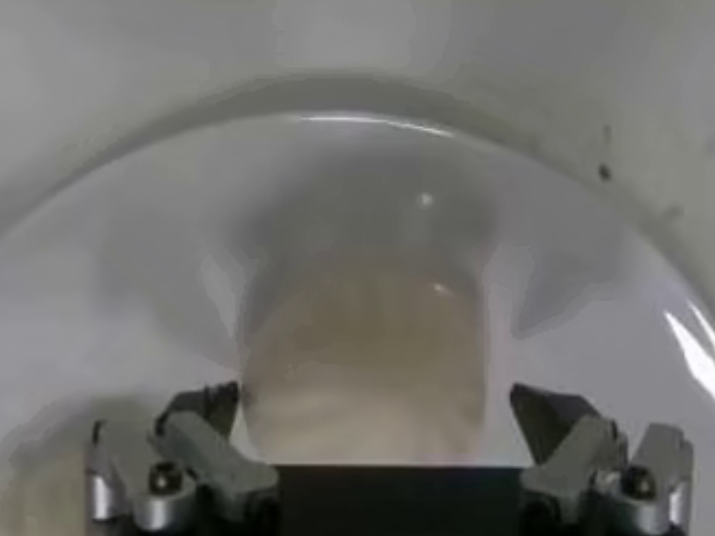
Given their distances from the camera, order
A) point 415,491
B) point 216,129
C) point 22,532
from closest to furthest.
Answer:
1. point 415,491
2. point 22,532
3. point 216,129

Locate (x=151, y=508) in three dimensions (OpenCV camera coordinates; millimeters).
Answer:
(-40, 47, 143)

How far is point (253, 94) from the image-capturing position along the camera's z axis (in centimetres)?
26.0

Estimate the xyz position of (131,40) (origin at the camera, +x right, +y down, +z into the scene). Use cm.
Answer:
(-8.1, -8.2, 25.4)

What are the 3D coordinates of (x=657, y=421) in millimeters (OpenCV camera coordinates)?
(108, 55, 266)

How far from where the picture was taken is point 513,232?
0.849 feet

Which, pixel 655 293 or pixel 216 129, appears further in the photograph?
pixel 655 293

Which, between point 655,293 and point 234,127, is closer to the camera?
point 234,127

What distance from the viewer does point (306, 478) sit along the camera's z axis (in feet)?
0.540

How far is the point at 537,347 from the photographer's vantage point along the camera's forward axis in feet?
0.860

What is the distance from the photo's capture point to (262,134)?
0.238m

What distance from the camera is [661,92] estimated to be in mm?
288

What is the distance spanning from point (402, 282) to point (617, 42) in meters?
0.136

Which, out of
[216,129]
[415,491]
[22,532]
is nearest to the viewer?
[415,491]

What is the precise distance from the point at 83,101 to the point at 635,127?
0.685ft

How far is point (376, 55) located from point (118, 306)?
0.426 ft

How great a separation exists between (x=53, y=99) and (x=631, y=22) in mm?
224

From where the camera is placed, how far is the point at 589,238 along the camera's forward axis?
10.25 inches

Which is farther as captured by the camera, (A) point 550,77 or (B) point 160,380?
(A) point 550,77

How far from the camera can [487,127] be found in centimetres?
27.4

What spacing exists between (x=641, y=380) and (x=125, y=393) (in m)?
0.181

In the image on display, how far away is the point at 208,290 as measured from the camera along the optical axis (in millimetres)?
243

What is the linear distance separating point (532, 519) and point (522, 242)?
4.90 inches
